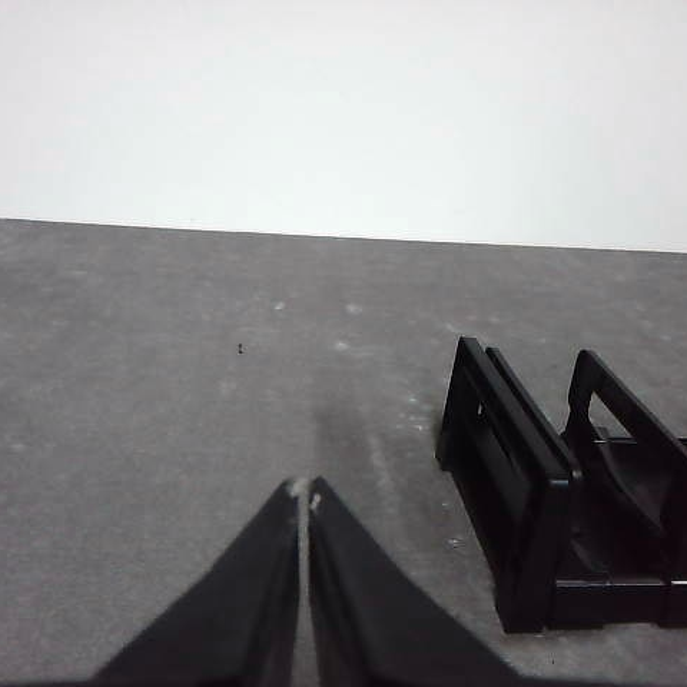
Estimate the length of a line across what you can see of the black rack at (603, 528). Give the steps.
Real span ≈ 13.2 cm
Edge pixels: (593, 354), (593, 626)
Apparent span = 626 - 354 = 272 px
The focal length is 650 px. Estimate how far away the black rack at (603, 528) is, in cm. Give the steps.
Distance = focal length * real span / apparent span = 650 * 13.2 / 272 = 31.5 cm
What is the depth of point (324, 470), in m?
0.359
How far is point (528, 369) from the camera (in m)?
0.480
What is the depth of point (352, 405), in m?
0.421
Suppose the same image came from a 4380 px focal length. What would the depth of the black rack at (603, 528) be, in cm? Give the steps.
Distance = focal length * real span / apparent span = 4380 * 13.2 / 272 = 212.6 cm
